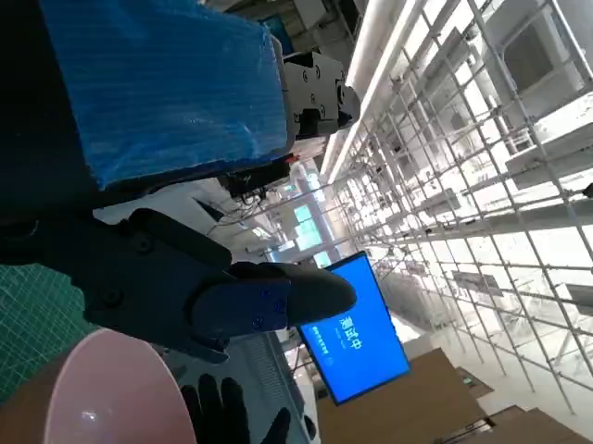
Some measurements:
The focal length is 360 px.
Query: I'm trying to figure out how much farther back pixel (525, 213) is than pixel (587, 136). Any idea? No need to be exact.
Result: 0.8m
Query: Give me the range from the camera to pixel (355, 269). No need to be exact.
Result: 1.3m
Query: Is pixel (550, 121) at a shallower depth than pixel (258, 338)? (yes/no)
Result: No
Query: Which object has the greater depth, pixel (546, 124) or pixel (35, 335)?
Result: Pixel (546, 124)
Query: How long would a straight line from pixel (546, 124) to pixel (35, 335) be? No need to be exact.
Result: 3.5m
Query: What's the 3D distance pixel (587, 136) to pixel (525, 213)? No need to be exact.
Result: 1.0m
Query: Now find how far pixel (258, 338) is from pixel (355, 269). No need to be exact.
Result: 0.4m
